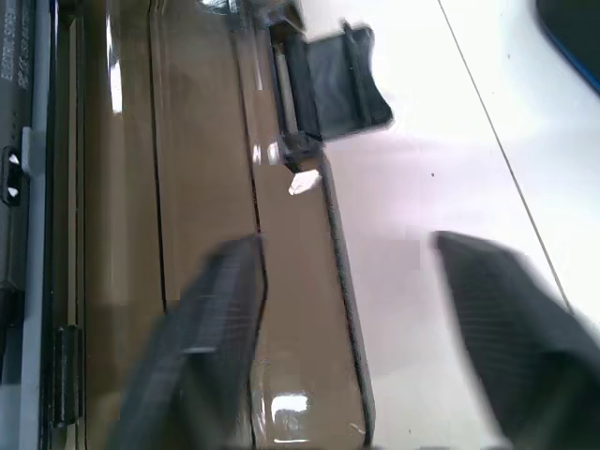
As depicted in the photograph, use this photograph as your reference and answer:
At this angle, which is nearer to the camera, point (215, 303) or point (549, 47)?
point (215, 303)

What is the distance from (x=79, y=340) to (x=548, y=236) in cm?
23.2

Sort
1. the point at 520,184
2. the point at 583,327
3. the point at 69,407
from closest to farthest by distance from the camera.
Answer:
the point at 583,327
the point at 69,407
the point at 520,184

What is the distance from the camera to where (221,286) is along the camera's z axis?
0.238 ft

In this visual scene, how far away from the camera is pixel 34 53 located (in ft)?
0.430

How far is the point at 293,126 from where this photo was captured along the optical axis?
0.118 metres

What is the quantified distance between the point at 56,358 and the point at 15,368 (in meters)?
0.010

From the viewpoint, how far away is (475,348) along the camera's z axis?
77mm

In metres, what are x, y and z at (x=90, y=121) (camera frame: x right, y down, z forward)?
(-0.075, -0.038, 0.134)

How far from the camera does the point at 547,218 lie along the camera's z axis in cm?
21.1

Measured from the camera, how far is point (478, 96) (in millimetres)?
234

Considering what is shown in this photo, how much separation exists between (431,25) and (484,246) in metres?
0.224

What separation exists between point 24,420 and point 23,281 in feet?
0.129

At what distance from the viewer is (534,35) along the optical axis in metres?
0.255

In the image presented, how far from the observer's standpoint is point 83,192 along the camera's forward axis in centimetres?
12.8

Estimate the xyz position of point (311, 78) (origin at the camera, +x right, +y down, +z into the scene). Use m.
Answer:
(0.005, -0.047, 0.120)

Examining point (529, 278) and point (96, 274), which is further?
point (96, 274)

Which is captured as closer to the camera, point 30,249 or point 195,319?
point 195,319

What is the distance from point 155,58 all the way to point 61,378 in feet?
0.374

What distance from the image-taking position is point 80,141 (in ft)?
0.430

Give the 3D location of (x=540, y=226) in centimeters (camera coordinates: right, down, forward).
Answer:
(13.9, 0.1, 20.7)

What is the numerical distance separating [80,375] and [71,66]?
0.109 metres

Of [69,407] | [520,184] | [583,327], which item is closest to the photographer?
[583,327]
